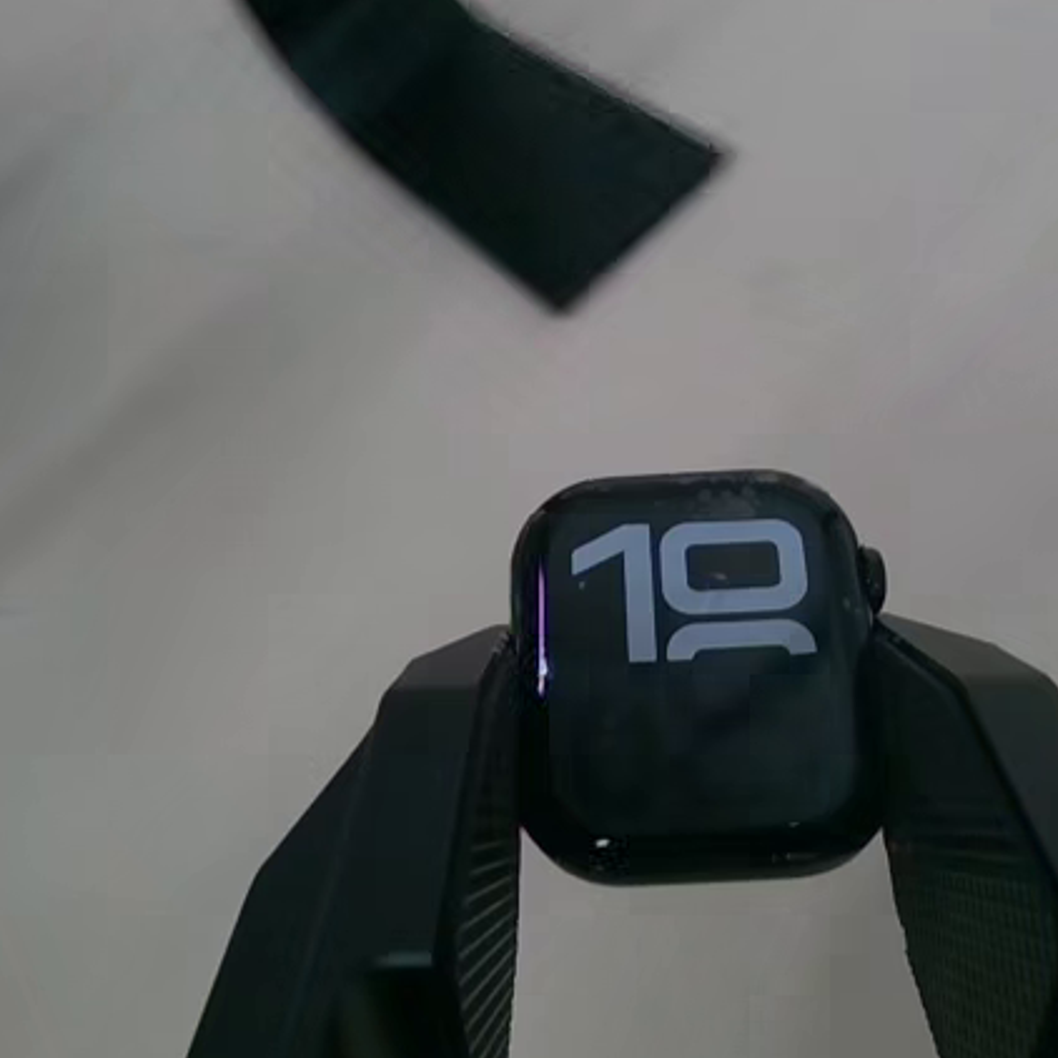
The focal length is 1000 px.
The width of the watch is 0.03 m.
